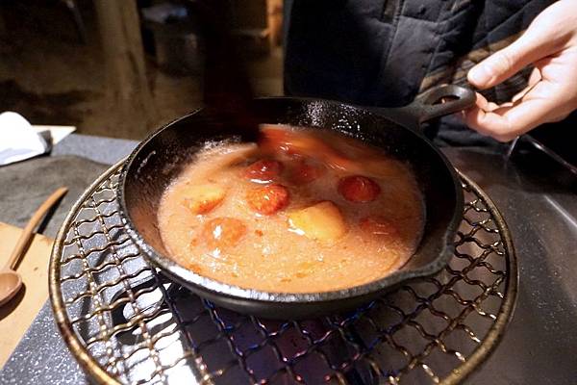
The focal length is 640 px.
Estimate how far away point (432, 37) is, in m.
0.479
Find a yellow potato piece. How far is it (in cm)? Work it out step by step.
Location: (319, 221)
Edges: (288, 218), (346, 225)
Size in the image = sqrt((346 - 288)^2 + (225 - 218)^2) = 58 px
Actual size ≈ 3.3 cm
Distance from the camera = focal length * actual size / size in the image = 640 * 3.3 / 58 = 36.4 cm
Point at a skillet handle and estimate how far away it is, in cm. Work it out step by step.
Location: (432, 105)
Edges: (376, 111), (474, 92)
Size in the image = sqrt((474 - 376)^2 + (111 - 92)^2) = 100 px
Actual size ≈ 6.2 cm
Distance from the camera = focal length * actual size / size in the image = 640 * 6.2 / 100 = 39.7 cm
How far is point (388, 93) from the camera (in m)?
0.520
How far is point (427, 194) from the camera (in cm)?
39.1
